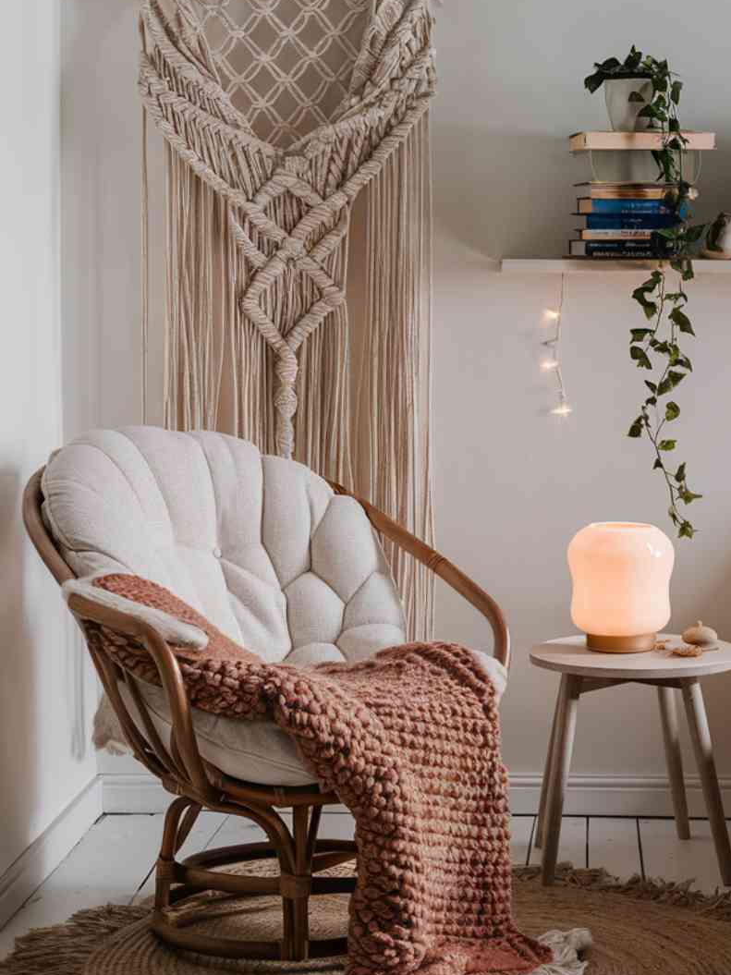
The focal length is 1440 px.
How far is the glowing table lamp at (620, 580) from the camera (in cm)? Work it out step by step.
Edges: (619, 522), (619, 654)
Physical size ≈ 26.4 cm
Size in the image = 654 - 522 = 132 px
Distance from the camera = focal length * physical size / size in the image = 1440 * 26.4 / 132 = 288.0 cm
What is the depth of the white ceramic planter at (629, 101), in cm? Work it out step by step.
Edges: (626, 77), (626, 132)
Physical size ≈ 11.7 cm
Size in the image = 132 - 77 = 55 px
Distance from the camera = focal length * physical size / size in the image = 1440 * 11.7 / 55 = 306.3 cm
